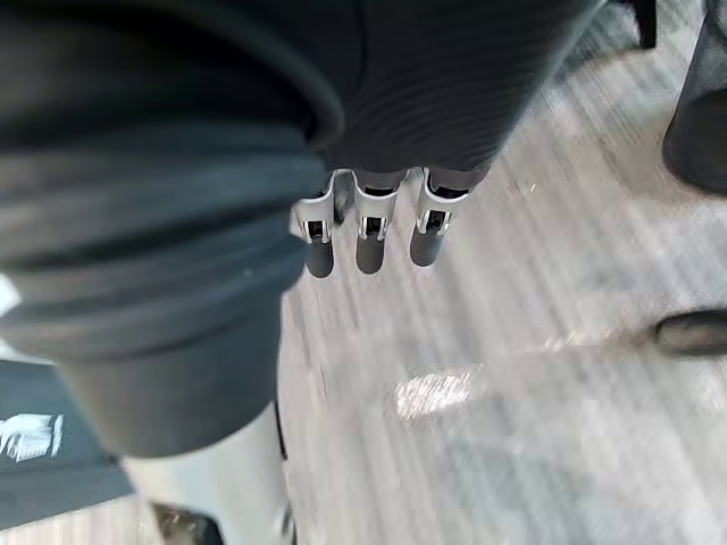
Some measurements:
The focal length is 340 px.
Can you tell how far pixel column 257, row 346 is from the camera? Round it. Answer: 6 centimeters
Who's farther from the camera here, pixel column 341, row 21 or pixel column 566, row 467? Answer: pixel column 566, row 467
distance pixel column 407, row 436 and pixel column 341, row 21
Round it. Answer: 62 centimeters
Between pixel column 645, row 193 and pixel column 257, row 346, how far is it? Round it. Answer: 63 centimeters
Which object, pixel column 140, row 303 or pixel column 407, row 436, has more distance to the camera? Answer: pixel column 407, row 436
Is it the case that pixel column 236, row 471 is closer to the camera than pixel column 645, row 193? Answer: yep
